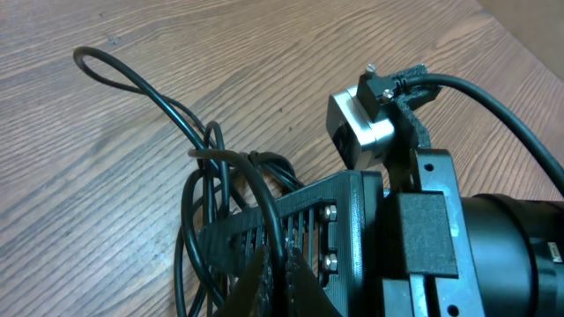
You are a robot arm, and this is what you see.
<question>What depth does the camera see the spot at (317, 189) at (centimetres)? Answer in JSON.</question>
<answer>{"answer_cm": 11.6}</answer>
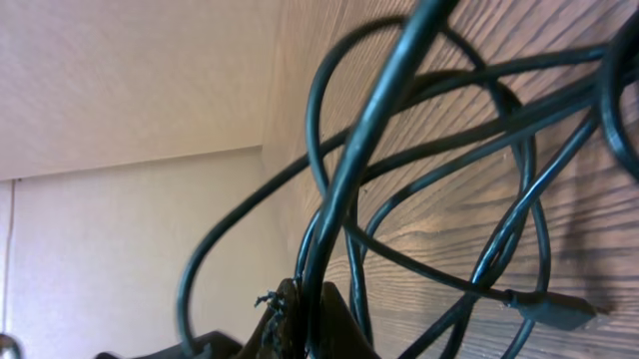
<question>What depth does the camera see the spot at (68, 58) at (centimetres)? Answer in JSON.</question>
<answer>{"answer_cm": 49.0}</answer>
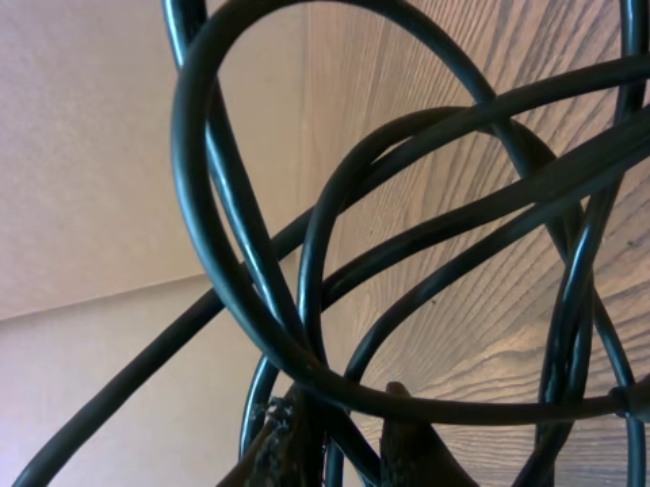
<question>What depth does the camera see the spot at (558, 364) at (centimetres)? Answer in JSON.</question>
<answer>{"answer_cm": 10.2}</answer>
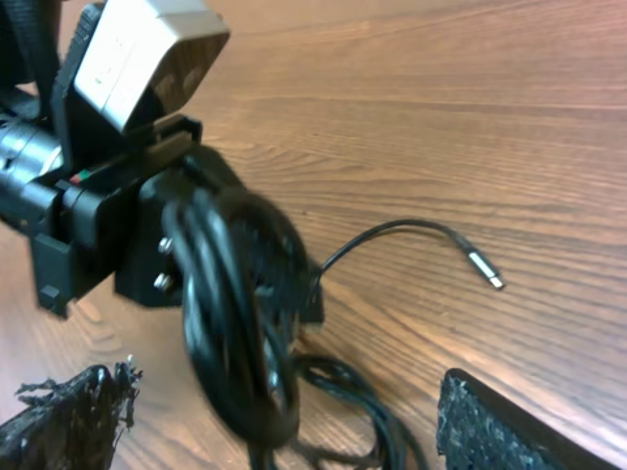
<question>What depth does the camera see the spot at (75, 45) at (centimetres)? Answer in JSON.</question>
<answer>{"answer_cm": 12.7}</answer>
